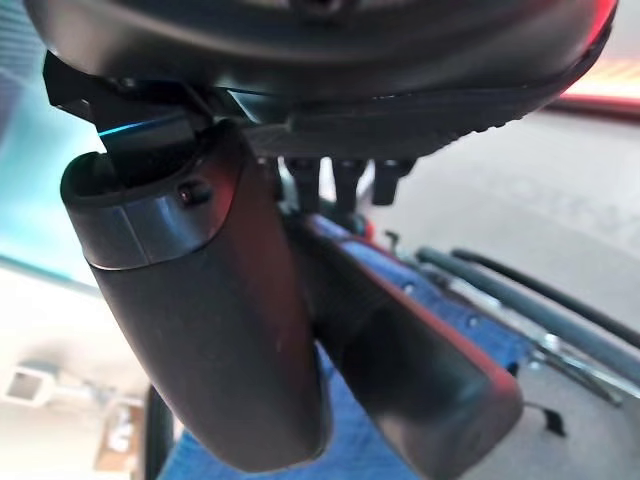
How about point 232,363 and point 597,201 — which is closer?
point 232,363

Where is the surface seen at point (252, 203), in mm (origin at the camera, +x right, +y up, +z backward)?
(-14, 10, -63)

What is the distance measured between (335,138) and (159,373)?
0.07 m

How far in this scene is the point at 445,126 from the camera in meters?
0.07

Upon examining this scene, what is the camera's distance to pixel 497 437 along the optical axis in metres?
0.07

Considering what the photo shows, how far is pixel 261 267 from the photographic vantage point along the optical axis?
0.07 meters

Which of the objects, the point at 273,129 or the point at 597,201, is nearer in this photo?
the point at 273,129

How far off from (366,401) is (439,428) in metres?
0.02

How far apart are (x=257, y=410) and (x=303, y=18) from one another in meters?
0.08

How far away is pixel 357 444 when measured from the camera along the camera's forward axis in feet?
0.68

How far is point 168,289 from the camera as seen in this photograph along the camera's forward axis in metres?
0.06

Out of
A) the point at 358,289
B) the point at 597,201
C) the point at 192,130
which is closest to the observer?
the point at 192,130

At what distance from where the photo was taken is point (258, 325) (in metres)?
0.07

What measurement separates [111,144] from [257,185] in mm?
27

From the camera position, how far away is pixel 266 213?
0.220ft

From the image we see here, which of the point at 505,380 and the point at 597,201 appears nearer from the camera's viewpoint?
the point at 505,380

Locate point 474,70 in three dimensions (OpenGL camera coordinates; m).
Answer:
(0.027, 0.031, -0.053)

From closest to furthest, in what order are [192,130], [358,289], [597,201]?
[192,130]
[358,289]
[597,201]

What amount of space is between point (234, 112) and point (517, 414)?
0.09 metres

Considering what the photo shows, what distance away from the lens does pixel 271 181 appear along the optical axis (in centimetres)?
15.2

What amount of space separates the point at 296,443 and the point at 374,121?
0.08 meters

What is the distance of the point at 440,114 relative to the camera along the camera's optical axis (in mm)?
60

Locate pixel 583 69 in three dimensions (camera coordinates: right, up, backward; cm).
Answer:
(5.5, 3.7, -6.2)
